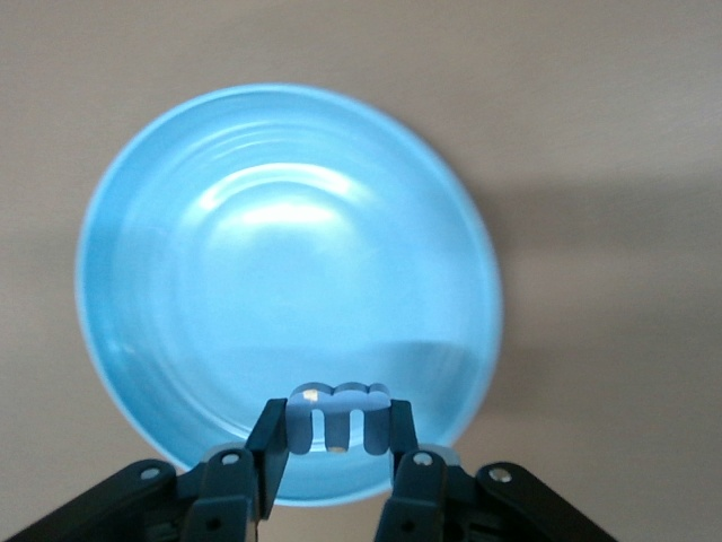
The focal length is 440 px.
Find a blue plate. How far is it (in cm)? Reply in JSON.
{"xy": [279, 242], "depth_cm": 21.4}
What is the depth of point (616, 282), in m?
0.199
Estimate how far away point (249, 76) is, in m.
0.205
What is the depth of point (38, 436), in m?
0.267
